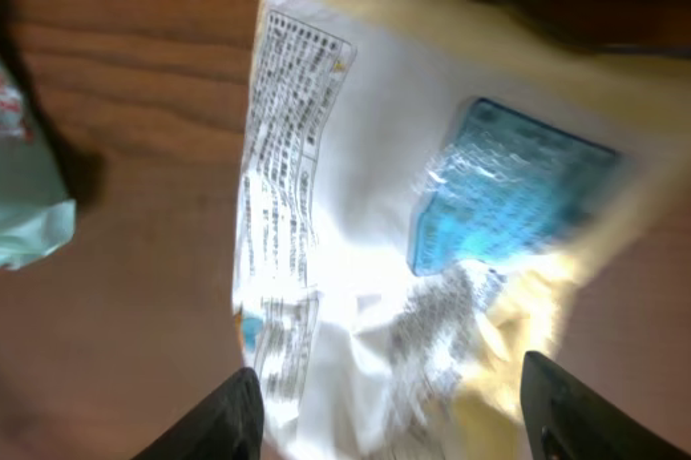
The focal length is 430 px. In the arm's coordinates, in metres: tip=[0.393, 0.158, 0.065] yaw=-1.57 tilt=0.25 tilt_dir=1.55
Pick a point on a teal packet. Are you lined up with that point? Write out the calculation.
Teal packet: at (13, 201)
Going straight down, the gripper lands at: (428, 250)
Gap right in the picture ≈ -0.159 m
Gap up in the picture ≈ 0.015 m
Picture right, in the arm's axes = (cos(yaw), sin(yaw)) = (cos(-1.57), sin(-1.57)) = (0.001, -1.000)
Picture up, in the arm's axes = (-sin(yaw), cos(yaw)) = (1.000, 0.001)
Move = gap right · picture right + gap up · picture up = -0.159 · (0.001, -1.000) + 0.015 · (1.000, 0.001) = (0.015, 0.159) m
Goal = tip + move = (0.393, 0.158) + (0.015, 0.159) = (0.408, 0.317) m
Length of the move = √(0.015² + 0.159²) = 0.160 m
Lined up (within 0.02 m)? 0.160 ≥ 0.02, so no
